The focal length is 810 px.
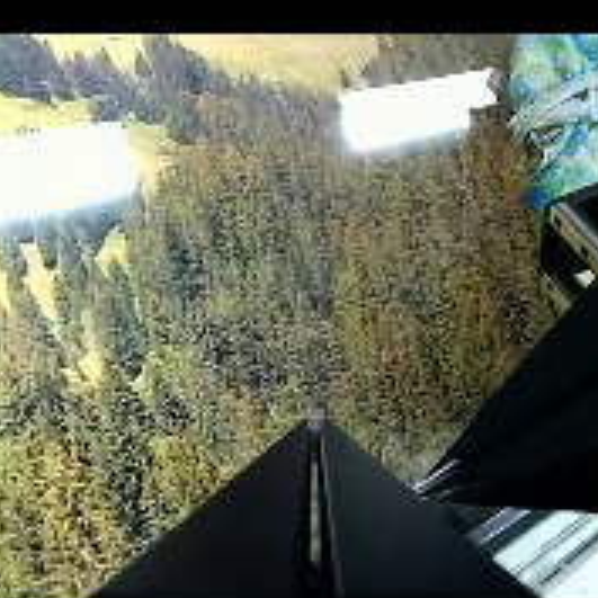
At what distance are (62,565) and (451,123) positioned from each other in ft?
1.535

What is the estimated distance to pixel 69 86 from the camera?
1.637 ft

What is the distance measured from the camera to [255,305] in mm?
528

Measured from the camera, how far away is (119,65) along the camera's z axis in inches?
20.59

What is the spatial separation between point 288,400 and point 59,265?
0.166m

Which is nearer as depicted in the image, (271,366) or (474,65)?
(271,366)

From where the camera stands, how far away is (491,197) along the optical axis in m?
0.691

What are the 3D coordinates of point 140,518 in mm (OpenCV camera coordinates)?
(-88, 122, 445)

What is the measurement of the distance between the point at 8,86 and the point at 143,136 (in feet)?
0.278

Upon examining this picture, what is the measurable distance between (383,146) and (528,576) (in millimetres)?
345

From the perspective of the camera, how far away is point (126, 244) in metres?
0.490

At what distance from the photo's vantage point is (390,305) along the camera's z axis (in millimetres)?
593

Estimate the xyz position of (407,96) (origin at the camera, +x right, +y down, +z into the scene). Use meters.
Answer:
(0.088, -0.165, 0.666)

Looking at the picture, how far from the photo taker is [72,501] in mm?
427

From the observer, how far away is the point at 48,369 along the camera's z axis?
44.2 centimetres

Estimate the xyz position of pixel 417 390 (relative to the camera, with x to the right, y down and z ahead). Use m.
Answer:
(0.085, 0.066, 0.585)

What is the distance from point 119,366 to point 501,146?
1.360 feet

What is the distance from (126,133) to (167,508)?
232mm

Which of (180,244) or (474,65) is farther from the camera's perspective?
(474,65)

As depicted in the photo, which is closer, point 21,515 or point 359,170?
point 21,515

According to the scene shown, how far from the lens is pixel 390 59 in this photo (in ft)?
2.189
